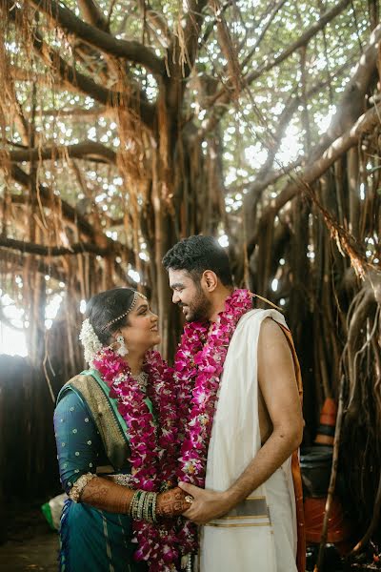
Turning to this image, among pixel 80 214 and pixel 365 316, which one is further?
pixel 80 214

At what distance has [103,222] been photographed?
215 inches

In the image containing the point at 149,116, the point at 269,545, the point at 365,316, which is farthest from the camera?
the point at 149,116

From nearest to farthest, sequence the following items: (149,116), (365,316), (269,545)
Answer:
(269,545) < (365,316) < (149,116)

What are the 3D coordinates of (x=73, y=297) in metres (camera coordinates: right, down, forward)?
(-0.96, 0.10, 5.16)

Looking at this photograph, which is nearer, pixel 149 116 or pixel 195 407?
pixel 195 407

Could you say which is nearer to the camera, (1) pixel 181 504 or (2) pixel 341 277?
(1) pixel 181 504

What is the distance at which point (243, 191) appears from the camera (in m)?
5.83

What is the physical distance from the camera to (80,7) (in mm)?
4031

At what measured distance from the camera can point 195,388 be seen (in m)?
1.99

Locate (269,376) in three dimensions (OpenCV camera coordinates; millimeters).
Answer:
(228, 262, 1816)

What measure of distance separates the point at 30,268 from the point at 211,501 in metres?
3.31

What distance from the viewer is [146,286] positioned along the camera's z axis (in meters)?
4.59

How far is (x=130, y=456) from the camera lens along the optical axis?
1.99 meters

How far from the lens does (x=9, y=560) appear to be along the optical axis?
4.36m

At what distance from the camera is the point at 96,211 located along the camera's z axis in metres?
4.89

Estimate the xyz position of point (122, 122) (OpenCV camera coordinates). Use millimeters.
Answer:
(-419, -1005, 3846)

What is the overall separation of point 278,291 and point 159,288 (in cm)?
109

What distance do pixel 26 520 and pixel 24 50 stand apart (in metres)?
4.05

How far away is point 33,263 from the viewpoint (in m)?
4.74

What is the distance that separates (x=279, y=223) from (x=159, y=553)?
3.39 m

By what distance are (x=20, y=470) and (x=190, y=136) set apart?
3.64 m

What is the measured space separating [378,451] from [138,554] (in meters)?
2.54
